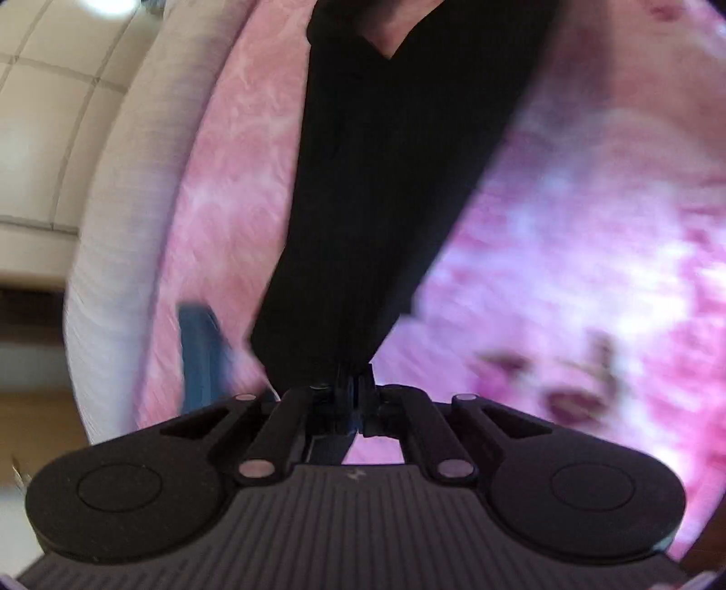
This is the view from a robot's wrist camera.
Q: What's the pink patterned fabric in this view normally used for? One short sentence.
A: It looks like bedding, normally used to cover a bed or keep someone warm.
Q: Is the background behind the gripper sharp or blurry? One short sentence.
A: The background is blurry, with soft edges on the fabric and tiles.
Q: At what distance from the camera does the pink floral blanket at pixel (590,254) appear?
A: around 18.4 centimeters
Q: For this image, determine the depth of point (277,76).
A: around 41.2 centimeters
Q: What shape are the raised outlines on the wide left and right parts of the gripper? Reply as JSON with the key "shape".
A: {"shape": "oval"}
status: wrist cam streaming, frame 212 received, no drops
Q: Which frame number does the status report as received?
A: Frame 212
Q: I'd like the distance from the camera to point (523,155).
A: around 21.2 centimeters
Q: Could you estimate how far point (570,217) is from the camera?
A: around 19.3 centimeters
